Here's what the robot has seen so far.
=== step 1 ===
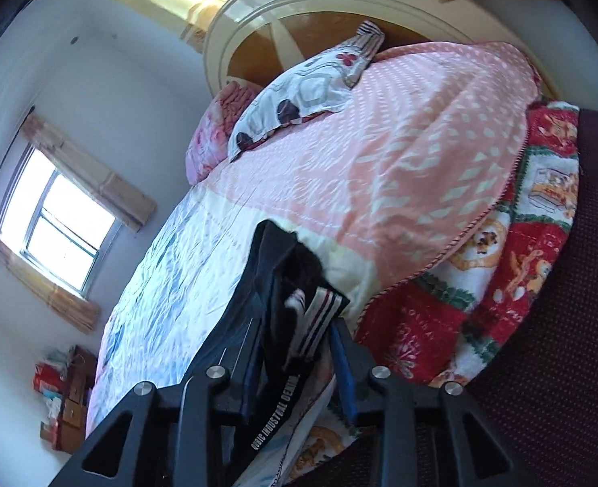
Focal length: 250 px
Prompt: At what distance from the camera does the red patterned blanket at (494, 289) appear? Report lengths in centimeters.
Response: 11.1 centimetres

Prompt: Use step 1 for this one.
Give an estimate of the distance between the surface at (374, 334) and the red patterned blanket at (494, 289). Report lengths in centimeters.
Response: 7.9 centimetres

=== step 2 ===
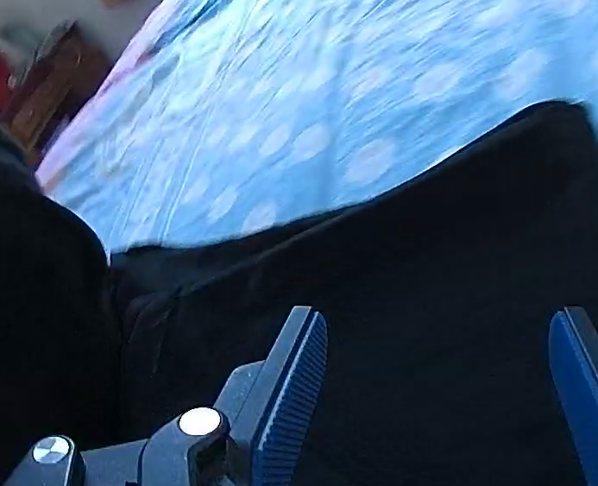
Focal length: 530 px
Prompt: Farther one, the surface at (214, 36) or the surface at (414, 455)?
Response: the surface at (214, 36)

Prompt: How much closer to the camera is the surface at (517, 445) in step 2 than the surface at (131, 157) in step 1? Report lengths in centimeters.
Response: 167.9 centimetres

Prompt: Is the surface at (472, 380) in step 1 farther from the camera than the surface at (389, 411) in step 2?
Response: no

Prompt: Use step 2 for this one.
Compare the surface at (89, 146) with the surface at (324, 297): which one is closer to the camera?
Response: the surface at (324, 297)

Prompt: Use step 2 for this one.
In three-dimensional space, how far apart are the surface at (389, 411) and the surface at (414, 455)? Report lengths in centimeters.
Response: 1.9 centimetres

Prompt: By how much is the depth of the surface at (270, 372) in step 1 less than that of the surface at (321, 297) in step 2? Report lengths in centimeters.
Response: 11.8 centimetres

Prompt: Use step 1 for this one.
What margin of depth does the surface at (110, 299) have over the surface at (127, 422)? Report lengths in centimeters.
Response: 191.3 centimetres

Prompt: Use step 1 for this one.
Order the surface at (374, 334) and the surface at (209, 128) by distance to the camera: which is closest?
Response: the surface at (374, 334)

